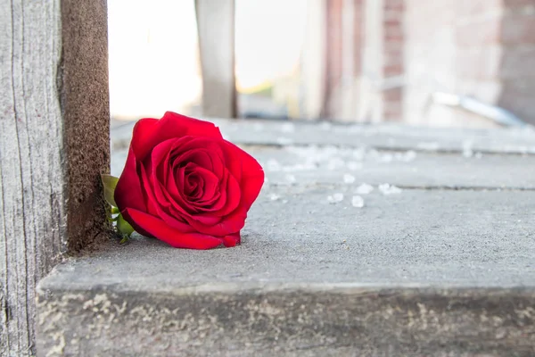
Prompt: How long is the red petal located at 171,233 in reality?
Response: 53 mm

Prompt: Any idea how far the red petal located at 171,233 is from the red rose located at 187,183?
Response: 28 mm

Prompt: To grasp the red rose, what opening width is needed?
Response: 72 mm

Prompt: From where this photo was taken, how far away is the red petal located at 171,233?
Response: 449 mm

